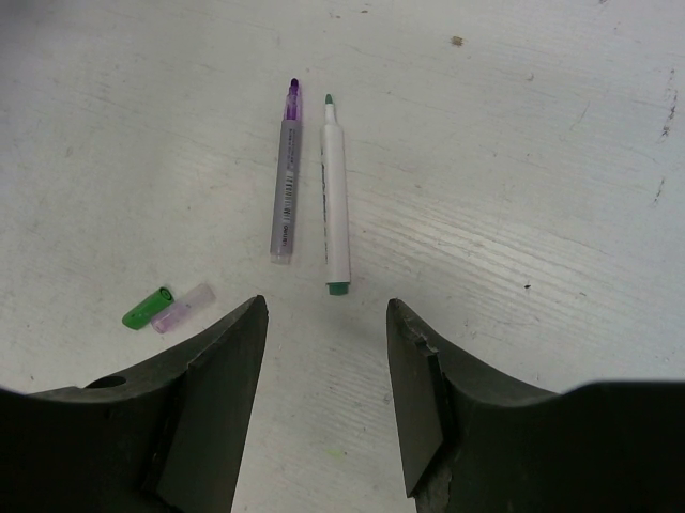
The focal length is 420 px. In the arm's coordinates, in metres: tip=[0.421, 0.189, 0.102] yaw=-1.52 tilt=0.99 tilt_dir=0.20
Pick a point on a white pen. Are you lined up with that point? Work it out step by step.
White pen: at (334, 176)
Going straight down, the gripper lands at: (364, 305)
Gap right in the picture: about -0.015 m
Gap up in the picture: about 0.070 m
Picture right, in the arm's axes = (cos(yaw), sin(yaw)) = (cos(-1.52), sin(-1.52)) = (0.051, -0.999)
Picture up, in the arm's axes = (-sin(yaw), cos(yaw)) = (0.999, 0.051)
Move = gap right * picture right + gap up * picture up = -0.015 * (0.051, -0.999) + 0.070 * (0.999, 0.051) = (0.069, 0.019) m
New position = tip + move = (0.421, 0.189) + (0.069, 0.019) = (0.490, 0.208) m
Length of the move = sqrt(0.069^2 + 0.019^2) = 0.072 m
Lined up (within 0.02 m)? 0.072 >= 0.02, so no
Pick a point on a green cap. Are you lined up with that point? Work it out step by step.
Green cap: at (336, 289)
Going straight down, the gripper lands at: (364, 305)
Gap right in the picture: about -0.015 m
Gap up in the picture: about 0.009 m
Picture right, in the arm's axes = (cos(yaw), sin(yaw)) = (cos(-1.52), sin(-1.52)) = (0.051, -0.999)
Picture up, in the arm's axes = (-sin(yaw), cos(yaw)) = (0.999, 0.051)
Move = gap right * picture right + gap up * picture up = -0.015 * (0.051, -0.999) + 0.009 * (0.999, 0.051) = (0.008, 0.015) m
New position = tip + move = (0.421, 0.189) + (0.008, 0.015) = (0.429, 0.204) m
Length of the move = sqrt(0.008^2 + 0.015^2) = 0.017 m
Lined up (within 0.02 m)? 0.017 < 0.02, so yes
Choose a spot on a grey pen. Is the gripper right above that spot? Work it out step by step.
Grey pen: at (291, 127)
Going straight down, the gripper lands at: (364, 305)
Gap right in the picture: about -0.040 m
Gap up in the picture: about 0.098 m
Picture right, in the arm's axes = (cos(yaw), sin(yaw)) = (cos(-1.52), sin(-1.52)) = (0.051, -0.999)
Picture up, in the arm's axes = (-sin(yaw), cos(yaw)) = (0.999, 0.051)
Move = gap right * picture right + gap up * picture up = -0.040 * (0.051, -0.999) + 0.098 * (0.999, 0.051) = (0.096, 0.045) m
New position = tip + move = (0.421, 0.189) + (0.096, 0.045) = (0.517, 0.234) m
Length of the move = sqrt(0.096^2 + 0.045^2) = 0.106 m
Lined up (within 0.02 m)? 0.106 >= 0.02, so no
